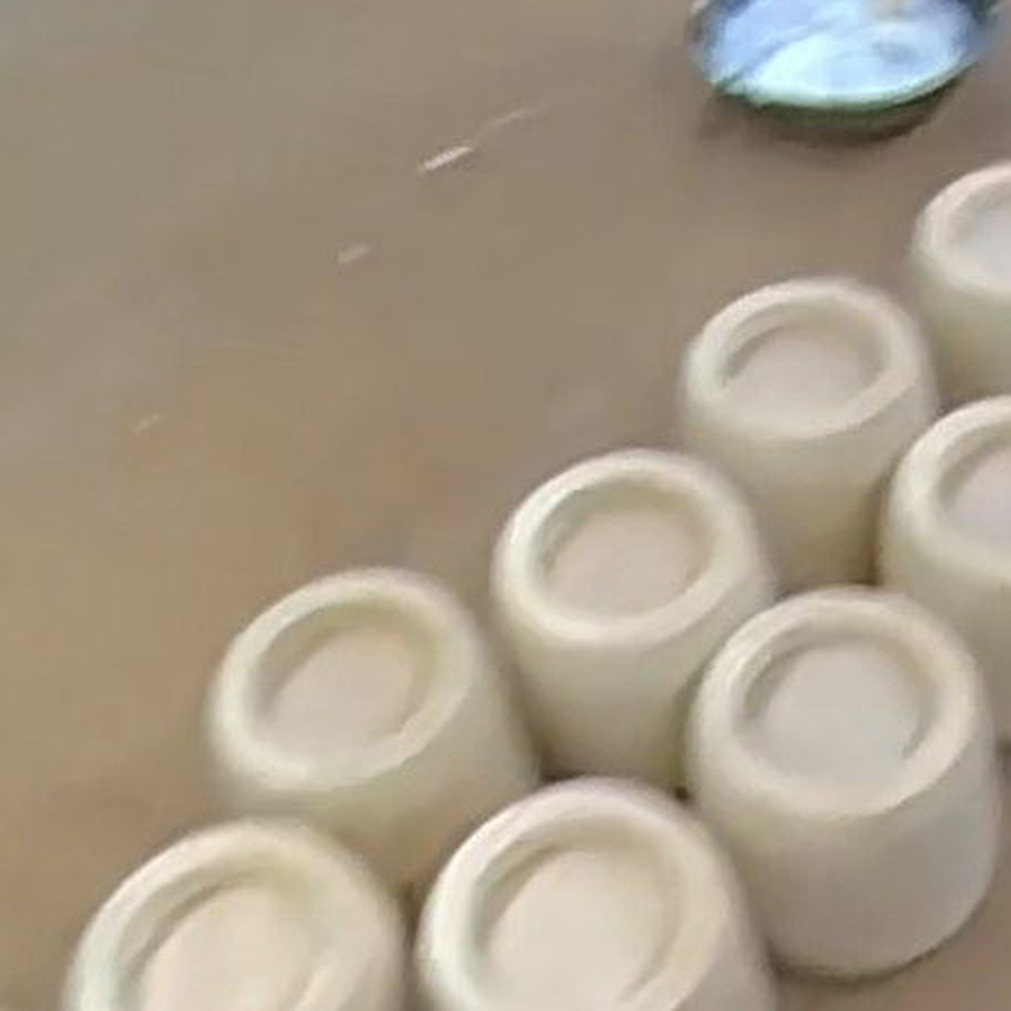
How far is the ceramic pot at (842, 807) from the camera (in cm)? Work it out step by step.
Opposite edges: (842, 588), (842, 978)
Real span ≈ 17.8 cm
Span in the image = 978 − 588 = 390 px
Focal length ≈ 1750 px
Distance = focal length × real span ÷ span in the image = 1750 × 17.8 ÷ 390 = 79.9 cm
